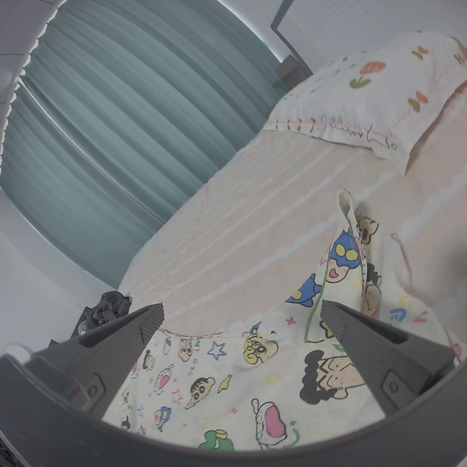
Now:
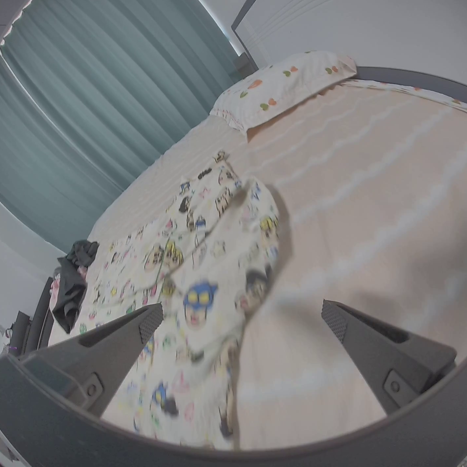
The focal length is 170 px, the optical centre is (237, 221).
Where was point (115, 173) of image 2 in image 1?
[155, 205]
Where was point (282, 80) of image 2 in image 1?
[417, 63]
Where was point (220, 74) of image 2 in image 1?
[263, 87]
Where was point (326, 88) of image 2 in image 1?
[463, 85]
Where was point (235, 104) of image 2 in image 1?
[347, 101]
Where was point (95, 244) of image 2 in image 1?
[127, 300]
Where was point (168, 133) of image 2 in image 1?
[212, 161]
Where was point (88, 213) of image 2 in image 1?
[128, 246]
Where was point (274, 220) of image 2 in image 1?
out of view
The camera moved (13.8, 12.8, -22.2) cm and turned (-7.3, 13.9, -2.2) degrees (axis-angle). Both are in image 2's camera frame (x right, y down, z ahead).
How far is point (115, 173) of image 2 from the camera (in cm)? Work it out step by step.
Same point in image 1: (155, 205)
Lens distortion: too large to triangulate
Estimated depth: about 144.4 cm
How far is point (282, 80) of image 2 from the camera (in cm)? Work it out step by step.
Same point in image 1: (417, 63)
Lens distortion: too large to triangulate
Estimated depth: about 36.9 cm
